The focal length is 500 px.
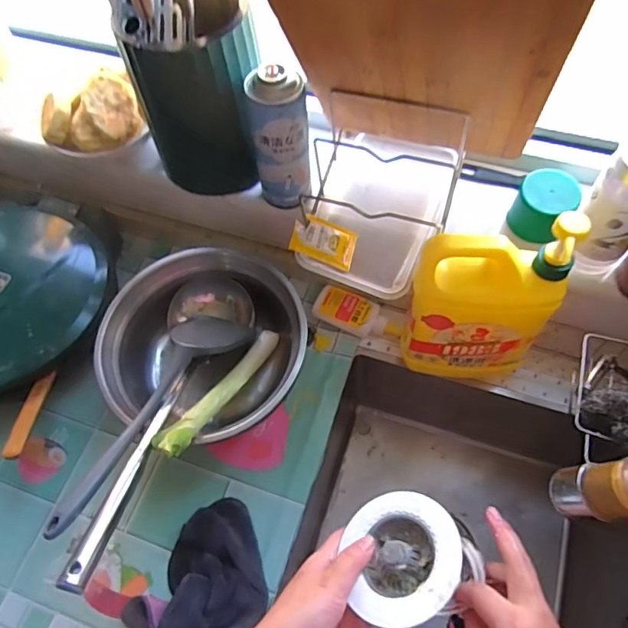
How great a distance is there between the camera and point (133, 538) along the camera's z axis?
2.058 feet

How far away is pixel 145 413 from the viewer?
569mm

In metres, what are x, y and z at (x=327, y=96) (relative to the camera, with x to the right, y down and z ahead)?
(0.015, -0.239, 0.554)

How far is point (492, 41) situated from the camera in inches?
15.11

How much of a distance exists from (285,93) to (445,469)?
630 millimetres

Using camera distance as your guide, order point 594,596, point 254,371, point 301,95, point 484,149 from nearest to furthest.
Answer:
point 301,95 < point 484,149 < point 254,371 < point 594,596

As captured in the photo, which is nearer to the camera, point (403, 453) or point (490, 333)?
point (490, 333)

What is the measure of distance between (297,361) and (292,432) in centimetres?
13.0

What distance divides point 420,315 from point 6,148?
0.704 meters

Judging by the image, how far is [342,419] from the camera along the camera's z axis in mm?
833

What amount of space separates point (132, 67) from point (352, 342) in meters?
0.430

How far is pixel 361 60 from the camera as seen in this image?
469mm

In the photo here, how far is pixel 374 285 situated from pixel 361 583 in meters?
0.307

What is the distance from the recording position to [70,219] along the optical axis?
756 mm

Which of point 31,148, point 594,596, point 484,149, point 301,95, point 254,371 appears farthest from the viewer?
point 31,148

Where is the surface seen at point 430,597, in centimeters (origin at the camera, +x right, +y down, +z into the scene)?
(8.8, 21.5, 38.3)

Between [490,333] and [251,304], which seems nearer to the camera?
[490,333]

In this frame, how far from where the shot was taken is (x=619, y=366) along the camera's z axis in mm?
555

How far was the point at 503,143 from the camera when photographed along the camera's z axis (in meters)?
0.560

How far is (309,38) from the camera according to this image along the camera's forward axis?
0.452 m

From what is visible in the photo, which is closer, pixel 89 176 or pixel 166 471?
pixel 166 471

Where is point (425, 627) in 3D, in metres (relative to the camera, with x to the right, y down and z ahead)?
(0.163, 0.459, 0.739)

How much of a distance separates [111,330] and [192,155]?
0.242 meters
